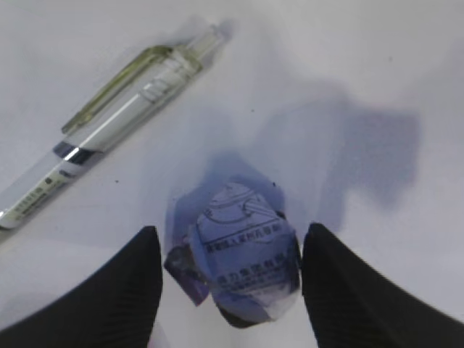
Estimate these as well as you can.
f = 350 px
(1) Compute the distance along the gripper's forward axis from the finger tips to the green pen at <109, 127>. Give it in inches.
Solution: 0.3 in
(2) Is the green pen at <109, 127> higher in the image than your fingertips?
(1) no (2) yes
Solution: 2
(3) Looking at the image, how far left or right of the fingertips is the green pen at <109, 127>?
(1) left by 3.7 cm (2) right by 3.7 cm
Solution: 1
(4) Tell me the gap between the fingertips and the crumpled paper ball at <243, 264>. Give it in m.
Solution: 0.014 m
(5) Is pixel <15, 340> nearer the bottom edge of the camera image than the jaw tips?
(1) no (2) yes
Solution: 2
